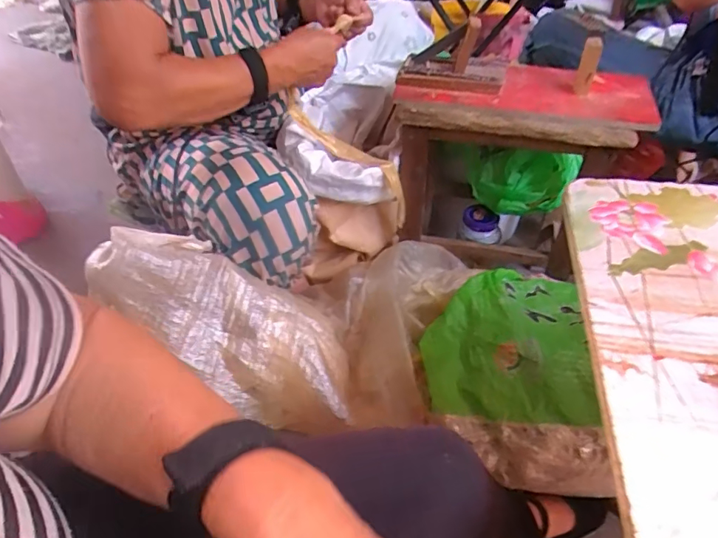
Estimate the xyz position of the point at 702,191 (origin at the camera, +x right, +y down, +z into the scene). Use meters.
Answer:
(0.336, -0.076, 0.482)

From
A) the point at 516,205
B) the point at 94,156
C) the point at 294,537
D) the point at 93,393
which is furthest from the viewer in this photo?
the point at 94,156

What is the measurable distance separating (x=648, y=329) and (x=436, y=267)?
0.504 m

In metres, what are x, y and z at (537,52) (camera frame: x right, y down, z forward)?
(0.352, -0.427, 0.975)

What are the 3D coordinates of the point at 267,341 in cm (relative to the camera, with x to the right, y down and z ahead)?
(-11.0, 8.7, 59.6)

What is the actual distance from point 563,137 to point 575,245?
301 millimetres

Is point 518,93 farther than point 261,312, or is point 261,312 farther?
point 518,93

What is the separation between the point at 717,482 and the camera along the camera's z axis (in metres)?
0.292

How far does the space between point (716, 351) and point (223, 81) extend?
1.913ft

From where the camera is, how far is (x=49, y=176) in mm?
1370

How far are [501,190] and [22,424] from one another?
803mm

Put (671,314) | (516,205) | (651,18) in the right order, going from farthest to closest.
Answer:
(651,18)
(516,205)
(671,314)

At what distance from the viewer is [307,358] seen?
1.965ft

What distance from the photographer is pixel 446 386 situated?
0.681 metres

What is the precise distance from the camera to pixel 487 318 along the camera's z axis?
2.280ft

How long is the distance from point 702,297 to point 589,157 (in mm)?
365

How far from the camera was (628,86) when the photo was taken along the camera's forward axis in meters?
0.748

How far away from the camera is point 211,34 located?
71.6 centimetres

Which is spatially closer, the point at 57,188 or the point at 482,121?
the point at 482,121

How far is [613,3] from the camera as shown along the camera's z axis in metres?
1.703

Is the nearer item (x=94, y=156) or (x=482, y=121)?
(x=482, y=121)

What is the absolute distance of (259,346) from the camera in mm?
593

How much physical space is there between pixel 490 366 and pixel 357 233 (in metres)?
0.347
